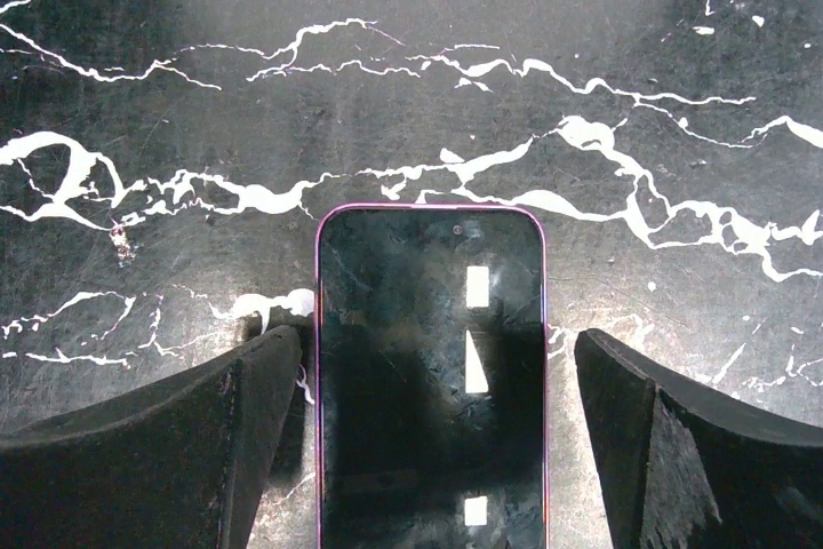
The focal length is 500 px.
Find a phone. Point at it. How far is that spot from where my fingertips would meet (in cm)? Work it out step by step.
Where the fingertips would meet: at (434, 338), depth: about 14.9 cm
Phone: at (430, 308), depth: about 15.8 cm
Ahead = object depth - fingertip depth = 15.8 - 14.9 = 0.9 cm
Right of the fingertips: about -0.2 cm
Down from the fingertips: about -0.9 cm
Distance = sqrt(ahead^2 + right^2 + down^2) = sqrt(0.9^2 + (-0.2)^2 + (-0.9)^2) = 1.3 cm
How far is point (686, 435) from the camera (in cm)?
7.9
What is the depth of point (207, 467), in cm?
9.6
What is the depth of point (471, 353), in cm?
16.0
